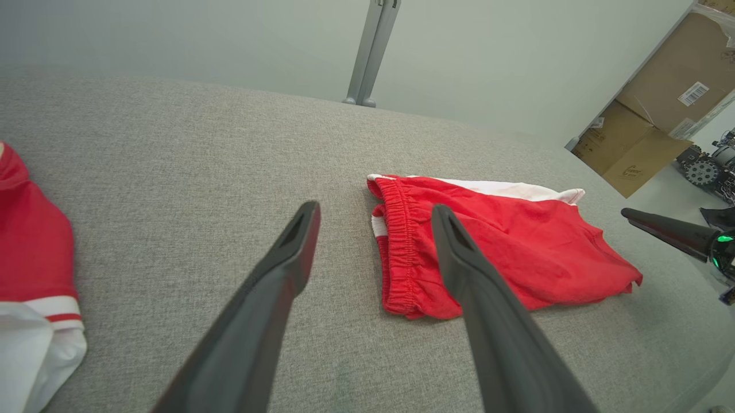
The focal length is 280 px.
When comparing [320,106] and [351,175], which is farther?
[320,106]

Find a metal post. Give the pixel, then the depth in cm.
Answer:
[370, 51], 62.0 cm

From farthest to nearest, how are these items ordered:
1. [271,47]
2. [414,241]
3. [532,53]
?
[532,53] > [271,47] > [414,241]

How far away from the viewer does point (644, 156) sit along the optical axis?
3.228ft

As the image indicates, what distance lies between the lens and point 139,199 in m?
0.198

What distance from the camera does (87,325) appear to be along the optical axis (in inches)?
5.57

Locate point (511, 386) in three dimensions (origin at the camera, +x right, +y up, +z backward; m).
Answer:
(0.030, -0.039, -0.057)

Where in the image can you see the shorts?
(494,247)

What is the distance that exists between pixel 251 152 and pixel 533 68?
0.840 metres

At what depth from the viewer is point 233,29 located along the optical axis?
487 mm

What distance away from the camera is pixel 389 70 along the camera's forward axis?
670mm

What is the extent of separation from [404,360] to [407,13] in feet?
2.125

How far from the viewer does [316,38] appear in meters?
0.549

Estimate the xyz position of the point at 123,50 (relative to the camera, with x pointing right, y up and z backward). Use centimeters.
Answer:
(-40.9, 25.1, -44.8)

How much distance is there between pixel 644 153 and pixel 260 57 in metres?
1.300

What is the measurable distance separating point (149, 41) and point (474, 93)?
75.5cm

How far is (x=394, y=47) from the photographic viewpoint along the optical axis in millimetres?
632

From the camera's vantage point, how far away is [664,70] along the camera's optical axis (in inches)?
32.37

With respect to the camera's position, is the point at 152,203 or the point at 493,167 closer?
the point at 152,203
